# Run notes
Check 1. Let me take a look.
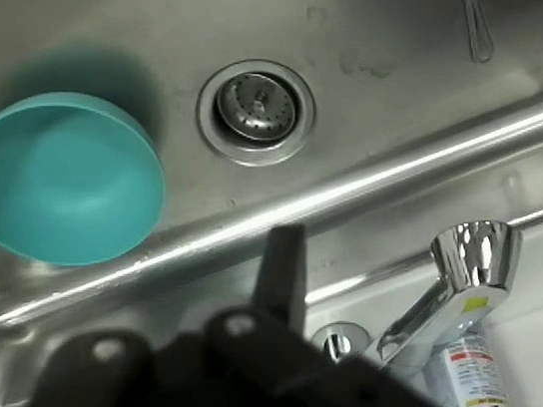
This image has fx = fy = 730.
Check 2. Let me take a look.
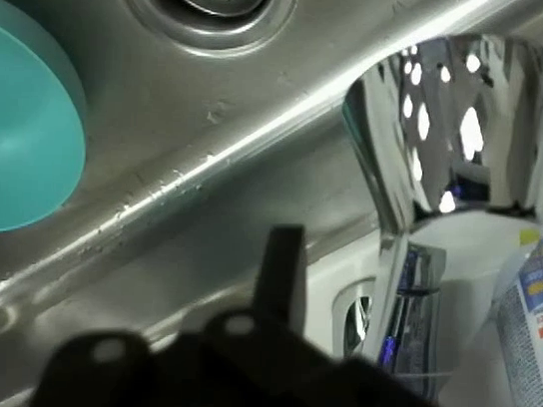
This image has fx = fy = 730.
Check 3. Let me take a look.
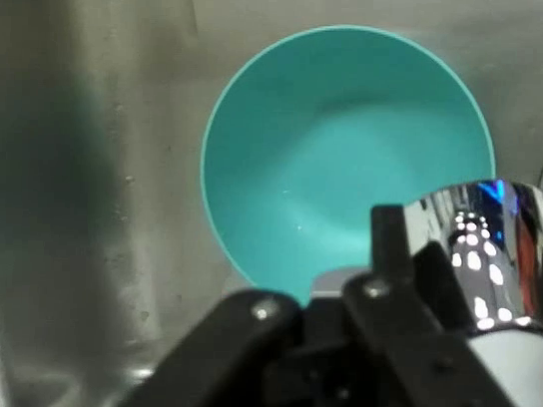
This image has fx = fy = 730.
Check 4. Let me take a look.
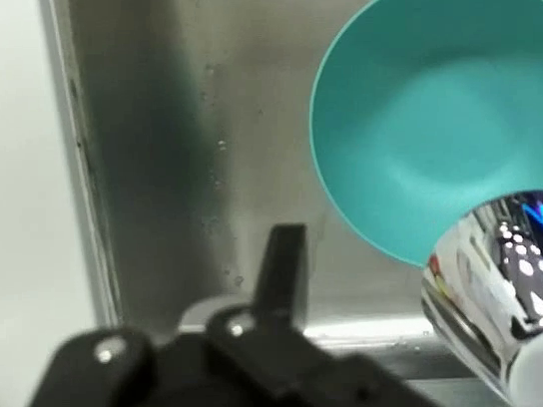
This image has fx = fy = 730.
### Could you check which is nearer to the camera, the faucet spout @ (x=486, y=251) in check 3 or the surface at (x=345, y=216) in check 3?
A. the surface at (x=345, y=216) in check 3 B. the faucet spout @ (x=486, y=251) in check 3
B

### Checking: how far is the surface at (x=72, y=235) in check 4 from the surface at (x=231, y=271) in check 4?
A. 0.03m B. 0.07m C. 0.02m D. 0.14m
D

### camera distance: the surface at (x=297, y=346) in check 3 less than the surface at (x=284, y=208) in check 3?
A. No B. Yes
B

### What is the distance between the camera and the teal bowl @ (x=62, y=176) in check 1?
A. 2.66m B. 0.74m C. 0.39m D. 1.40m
B

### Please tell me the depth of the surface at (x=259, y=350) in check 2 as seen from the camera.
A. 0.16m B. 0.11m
B

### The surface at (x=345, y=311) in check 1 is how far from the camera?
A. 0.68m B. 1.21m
A

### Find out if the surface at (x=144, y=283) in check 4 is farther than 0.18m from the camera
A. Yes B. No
A

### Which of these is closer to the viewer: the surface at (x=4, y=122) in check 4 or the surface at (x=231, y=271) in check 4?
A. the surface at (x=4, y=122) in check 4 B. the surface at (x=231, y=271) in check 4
A

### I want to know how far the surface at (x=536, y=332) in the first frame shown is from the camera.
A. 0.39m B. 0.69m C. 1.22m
B

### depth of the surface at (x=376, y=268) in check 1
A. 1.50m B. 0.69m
B

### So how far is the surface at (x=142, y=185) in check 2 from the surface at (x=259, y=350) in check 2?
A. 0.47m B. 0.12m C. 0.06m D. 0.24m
A

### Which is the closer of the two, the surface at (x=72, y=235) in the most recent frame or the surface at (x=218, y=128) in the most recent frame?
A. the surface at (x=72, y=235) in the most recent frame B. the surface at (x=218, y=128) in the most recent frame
A

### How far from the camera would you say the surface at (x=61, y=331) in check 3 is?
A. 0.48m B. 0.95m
A

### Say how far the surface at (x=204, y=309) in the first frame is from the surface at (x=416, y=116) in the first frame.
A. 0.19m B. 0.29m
B

